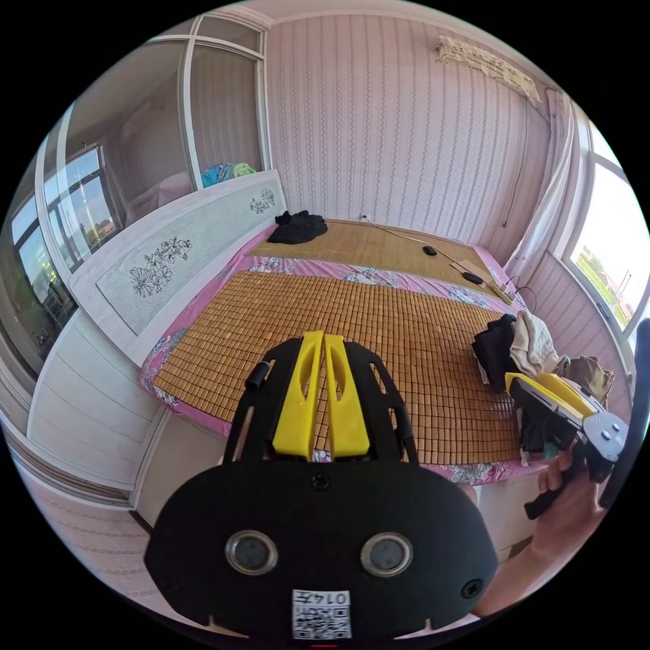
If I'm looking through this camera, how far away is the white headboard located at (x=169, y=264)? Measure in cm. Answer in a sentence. The camera is separated from the white headboard located at (x=169, y=264) by 96.5 cm.
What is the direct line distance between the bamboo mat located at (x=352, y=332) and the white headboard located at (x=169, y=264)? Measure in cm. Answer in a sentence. The Euclidean distance from the bamboo mat located at (x=352, y=332) to the white headboard located at (x=169, y=264) measures 126.6 cm.
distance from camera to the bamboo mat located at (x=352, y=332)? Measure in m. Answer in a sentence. The bamboo mat located at (x=352, y=332) lies at roughly 1.016 m from the camera.
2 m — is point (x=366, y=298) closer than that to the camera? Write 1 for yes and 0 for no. 1
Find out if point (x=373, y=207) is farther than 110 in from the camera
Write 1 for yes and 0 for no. 0
